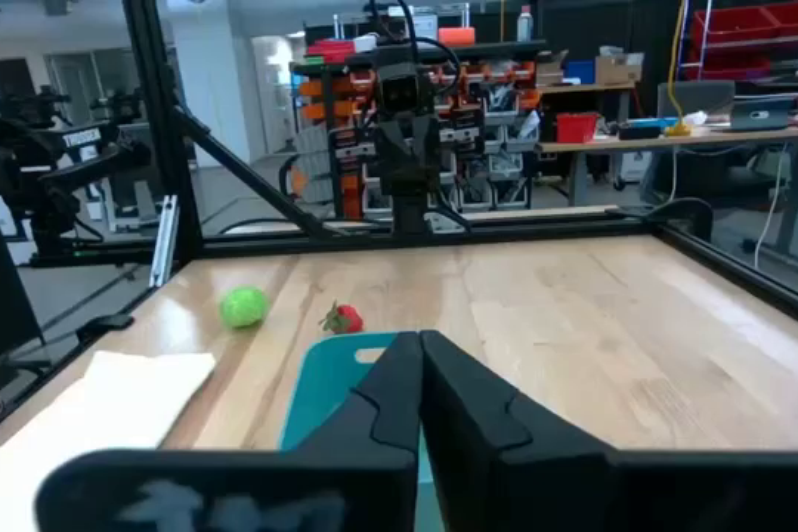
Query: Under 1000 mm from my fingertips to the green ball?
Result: yes
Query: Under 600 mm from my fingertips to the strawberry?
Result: yes
